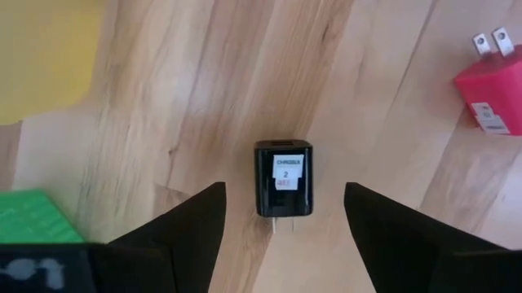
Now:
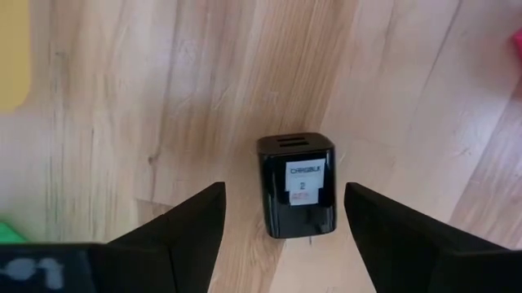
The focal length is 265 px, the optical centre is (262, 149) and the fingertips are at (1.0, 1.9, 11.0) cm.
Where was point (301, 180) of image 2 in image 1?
[285, 170]
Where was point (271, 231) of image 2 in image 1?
[260, 211]
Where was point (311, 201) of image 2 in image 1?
[291, 187]
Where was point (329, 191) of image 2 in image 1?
[307, 181]
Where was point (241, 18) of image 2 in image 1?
[251, 50]
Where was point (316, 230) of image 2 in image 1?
[297, 212]
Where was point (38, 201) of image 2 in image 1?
[76, 178]
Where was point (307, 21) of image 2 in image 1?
[300, 55]
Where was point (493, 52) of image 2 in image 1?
[440, 90]
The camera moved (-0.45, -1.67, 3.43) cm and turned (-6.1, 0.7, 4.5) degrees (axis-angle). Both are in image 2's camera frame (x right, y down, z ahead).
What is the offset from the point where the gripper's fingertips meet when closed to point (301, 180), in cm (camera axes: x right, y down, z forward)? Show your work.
Match in image 1: (285, 170)
Lens distortion: small
Without the rotation = (285, 170) rotated by (6.1, -0.7, -4.5) degrees = (282, 140)
Shift in y = 140 - 180 = -40 px
Pixels from centre = 140 - 149 = -9 px
Depth = (focal length × move down - pixels from centre × move ahead) / shift = (265 × (-1.67) - (-9) × 3.43) / (-40) = (-442.55 - (-30.87)) / (-40) = -411.68 / (-40) = 10.3 cm
Right of the camera = (x - centre x) × depth / focal length = (301 - 262) × 10.3 / 265 = 1.5 cm
Down from the camera = (y - centre y) × depth / focal length = (180 - 149) × 10.3 / 265 = 1.2 cm
From the fingertips = (right, down, depth) - fingertips = (1.5, 1.2, 10.3) - (1.0, 1.9, 11.0) = (0.5, -0.7, -0.7) cm
Is that point where the fingertips would close? yes
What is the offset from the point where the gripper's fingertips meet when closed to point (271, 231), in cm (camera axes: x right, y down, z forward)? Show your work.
Match in image 1: (260, 211)
Lens distortion: small
Without the rotation = (260, 211) rotated by (6.1, -0.7, -4.5) degrees = (261, 182)
Shift in y = 182 - 231 = -49 px
Pixels from centre = 182 - 149 = 33 px
Depth = (focal length × move down - pixels from centre × move ahead) / shift = (265 × (-1.67) - 33 × 3.43) / (-49) = (-442.55 - 113.19) / (-49) = -555.74 / (-49) = 11.3 cm
Right of the camera = (x - centre x) × depth / focal length = (271 - 262) × 11.3 / 265 = 0.4 cm
Down from the camera = (y - centre y) × depth / focal length = (231 - 149) × 11.3 / 265 = 3.5 cm
From the fingertips = (right, down, depth) - fingertips = (0.4, 3.5, 11.3) - (1.0, 1.9, 11.0) = (-0.6, 1.6, 0.3) cm
Is that point where the fingertips would close? maybe
